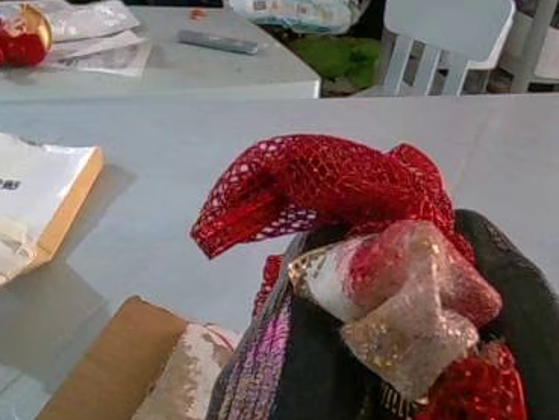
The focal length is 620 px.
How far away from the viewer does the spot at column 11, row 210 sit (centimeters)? 28.8 cm.
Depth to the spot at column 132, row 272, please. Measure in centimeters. 27.6 cm.
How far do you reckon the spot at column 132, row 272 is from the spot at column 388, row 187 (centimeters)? 22.0 cm.
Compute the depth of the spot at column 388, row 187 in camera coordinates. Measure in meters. 0.072 m.
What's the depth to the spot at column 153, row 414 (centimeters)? 19.7 cm.
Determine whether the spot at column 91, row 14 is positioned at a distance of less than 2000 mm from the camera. Yes.
